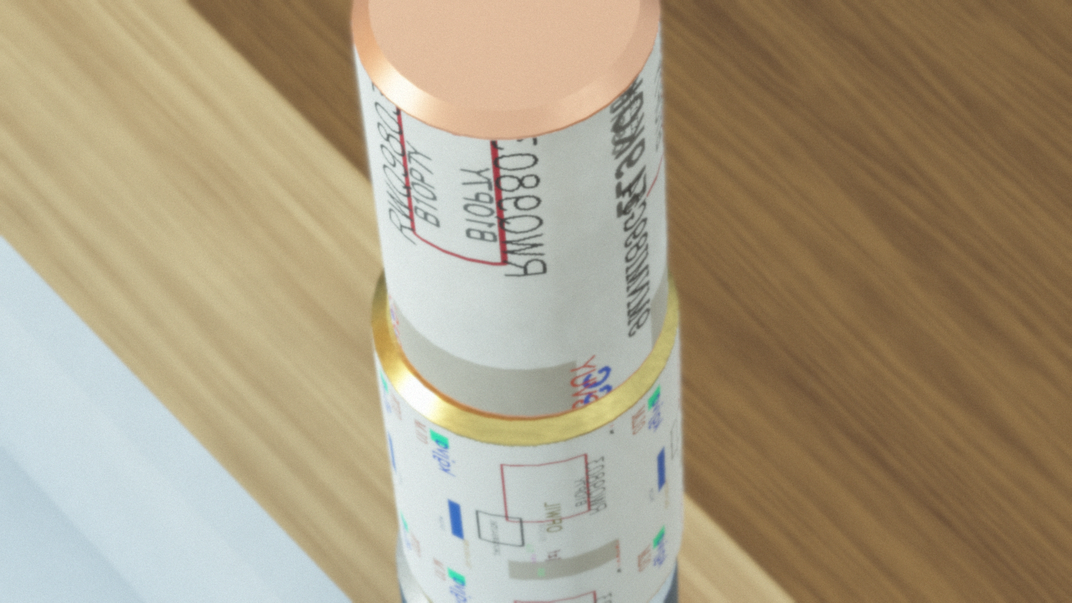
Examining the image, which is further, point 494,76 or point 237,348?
point 237,348

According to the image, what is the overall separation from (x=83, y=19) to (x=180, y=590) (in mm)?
251

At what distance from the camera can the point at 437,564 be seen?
99.3 cm

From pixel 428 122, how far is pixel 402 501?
0.186 m

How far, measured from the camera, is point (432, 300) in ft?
2.910

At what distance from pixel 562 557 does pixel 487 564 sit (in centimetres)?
2.0

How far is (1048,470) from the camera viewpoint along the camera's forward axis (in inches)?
87.42

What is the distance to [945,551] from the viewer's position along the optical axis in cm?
219.5

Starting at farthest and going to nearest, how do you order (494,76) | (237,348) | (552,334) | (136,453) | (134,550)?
(237,348)
(134,550)
(136,453)
(552,334)
(494,76)

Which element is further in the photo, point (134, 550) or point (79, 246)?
point (79, 246)

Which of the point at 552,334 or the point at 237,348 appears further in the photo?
the point at 237,348

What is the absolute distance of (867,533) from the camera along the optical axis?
7.229ft

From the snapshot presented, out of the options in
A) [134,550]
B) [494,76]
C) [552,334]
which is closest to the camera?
[494,76]

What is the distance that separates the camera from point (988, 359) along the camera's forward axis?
7.420 feet

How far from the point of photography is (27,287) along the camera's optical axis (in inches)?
43.71

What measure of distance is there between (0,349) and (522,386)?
0.281 meters

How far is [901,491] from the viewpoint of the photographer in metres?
2.217

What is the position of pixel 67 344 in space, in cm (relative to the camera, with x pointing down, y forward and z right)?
(1.2, 109.9, -13.1)

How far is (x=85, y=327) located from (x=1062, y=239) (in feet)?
4.196

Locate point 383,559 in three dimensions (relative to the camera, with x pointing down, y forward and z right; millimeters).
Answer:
(79, 1195, -46)

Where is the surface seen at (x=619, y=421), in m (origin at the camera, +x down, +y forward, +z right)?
(0.028, 0.929, 0.020)

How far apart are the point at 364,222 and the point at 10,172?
11.8 centimetres

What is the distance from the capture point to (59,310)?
1106 millimetres
